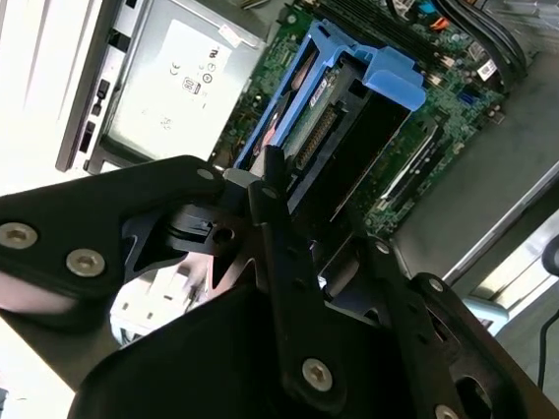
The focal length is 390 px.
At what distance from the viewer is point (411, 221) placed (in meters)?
0.475

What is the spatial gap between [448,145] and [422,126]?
7.4cm

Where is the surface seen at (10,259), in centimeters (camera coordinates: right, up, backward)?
(-4.3, -0.8, -6.1)

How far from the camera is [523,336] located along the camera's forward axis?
1.829 m

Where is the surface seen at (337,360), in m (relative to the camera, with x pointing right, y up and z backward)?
(0.010, -0.027, -0.070)

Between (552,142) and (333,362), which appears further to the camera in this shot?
(552,142)

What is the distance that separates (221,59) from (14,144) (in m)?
0.348

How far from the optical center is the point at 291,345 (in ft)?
0.222

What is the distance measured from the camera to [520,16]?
1.052 ft

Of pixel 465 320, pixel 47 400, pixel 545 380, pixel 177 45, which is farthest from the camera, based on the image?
pixel 545 380

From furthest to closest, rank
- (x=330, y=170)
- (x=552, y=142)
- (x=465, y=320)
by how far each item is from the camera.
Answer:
(x=552, y=142) → (x=330, y=170) → (x=465, y=320)

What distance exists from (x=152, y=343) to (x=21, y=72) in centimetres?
47.9

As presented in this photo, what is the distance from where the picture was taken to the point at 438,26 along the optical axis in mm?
355

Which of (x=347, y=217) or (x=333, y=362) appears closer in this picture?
(x=333, y=362)

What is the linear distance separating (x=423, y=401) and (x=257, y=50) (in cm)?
24.4

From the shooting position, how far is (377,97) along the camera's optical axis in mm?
122

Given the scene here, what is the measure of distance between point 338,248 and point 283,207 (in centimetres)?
3.2

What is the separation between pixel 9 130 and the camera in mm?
458

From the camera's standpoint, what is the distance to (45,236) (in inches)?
2.69

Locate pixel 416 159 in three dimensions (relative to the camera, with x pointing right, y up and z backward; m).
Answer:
(0.133, 0.048, -0.378)

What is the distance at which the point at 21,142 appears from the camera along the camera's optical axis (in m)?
0.465

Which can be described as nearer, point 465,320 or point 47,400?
point 47,400

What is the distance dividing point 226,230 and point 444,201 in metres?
0.374
